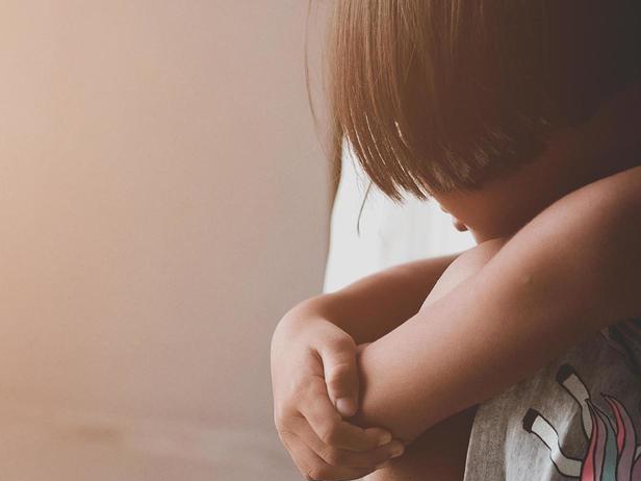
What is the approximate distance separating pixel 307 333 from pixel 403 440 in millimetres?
115

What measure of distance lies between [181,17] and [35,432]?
0.67m

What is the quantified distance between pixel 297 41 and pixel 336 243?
74 centimetres

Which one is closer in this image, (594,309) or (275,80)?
(594,309)

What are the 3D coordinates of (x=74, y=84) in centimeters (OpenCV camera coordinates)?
(-39, -25, 212)

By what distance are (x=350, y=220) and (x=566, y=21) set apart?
1.63ft

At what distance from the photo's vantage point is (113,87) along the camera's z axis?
2.09 metres

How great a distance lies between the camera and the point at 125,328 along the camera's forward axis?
6.82 ft

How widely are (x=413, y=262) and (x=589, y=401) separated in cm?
29

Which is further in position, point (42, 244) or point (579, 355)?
point (42, 244)

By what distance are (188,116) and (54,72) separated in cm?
26

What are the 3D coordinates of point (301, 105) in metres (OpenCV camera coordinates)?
(-0.03, -0.20, 1.97)

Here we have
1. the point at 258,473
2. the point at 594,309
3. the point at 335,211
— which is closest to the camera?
the point at 594,309

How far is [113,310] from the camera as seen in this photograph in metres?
2.09

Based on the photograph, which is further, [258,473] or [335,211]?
[258,473]

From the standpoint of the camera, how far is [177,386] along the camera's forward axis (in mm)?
2034

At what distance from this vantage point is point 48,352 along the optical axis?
7.03 feet

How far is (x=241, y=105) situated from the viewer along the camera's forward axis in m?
2.00

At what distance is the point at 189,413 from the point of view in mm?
2023

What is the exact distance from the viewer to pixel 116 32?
208cm

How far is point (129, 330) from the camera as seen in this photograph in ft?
6.81

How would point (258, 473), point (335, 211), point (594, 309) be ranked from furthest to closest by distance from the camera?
point (258, 473)
point (335, 211)
point (594, 309)

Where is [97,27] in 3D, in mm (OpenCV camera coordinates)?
(-350, -333, 2099)
